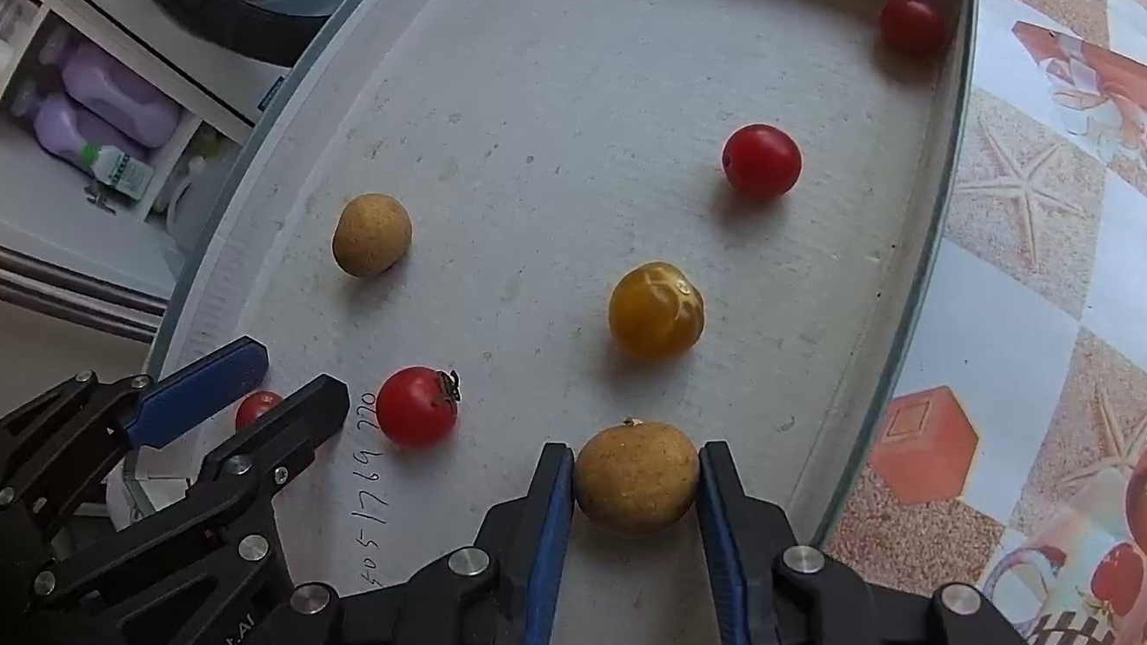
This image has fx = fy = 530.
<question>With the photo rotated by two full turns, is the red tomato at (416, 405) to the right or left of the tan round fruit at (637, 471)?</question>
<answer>left</answer>
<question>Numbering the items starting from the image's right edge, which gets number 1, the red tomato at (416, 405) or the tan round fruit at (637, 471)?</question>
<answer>the tan round fruit</answer>
